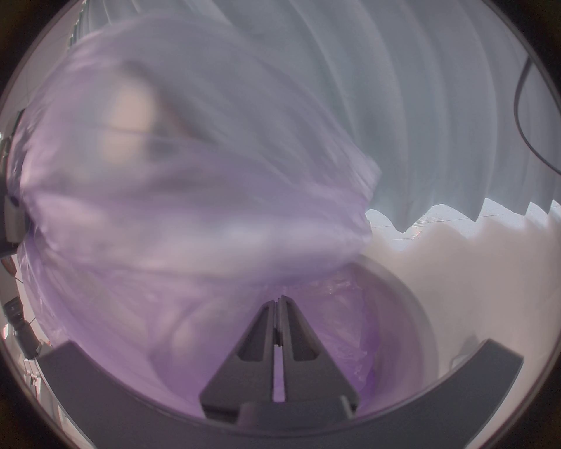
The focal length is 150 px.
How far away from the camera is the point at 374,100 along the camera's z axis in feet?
0.658

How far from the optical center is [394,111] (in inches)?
7.44

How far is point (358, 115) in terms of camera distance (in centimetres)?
25.7

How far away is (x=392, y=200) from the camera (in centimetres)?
31.4

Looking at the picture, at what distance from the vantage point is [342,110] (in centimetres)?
27.1

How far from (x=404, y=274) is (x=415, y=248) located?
0.258 ft

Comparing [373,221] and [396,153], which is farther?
[373,221]

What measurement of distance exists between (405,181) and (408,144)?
0.269ft

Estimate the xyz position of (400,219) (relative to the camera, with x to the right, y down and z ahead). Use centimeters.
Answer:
(29.6, -1.5, 31.6)

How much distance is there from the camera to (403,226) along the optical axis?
320 millimetres

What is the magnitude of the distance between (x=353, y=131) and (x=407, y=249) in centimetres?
31.8

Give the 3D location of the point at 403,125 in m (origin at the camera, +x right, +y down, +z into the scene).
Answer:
(0.220, -0.179, 0.194)

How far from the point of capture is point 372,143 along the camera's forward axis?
0.274 metres

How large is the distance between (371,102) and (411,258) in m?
0.351

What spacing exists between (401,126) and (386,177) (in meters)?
0.119

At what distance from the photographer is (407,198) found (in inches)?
10.84

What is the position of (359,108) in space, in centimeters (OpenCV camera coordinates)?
(16.2, -23.8, 24.2)

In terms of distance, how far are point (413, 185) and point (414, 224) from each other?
13.3 centimetres

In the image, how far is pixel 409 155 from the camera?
0.734 ft
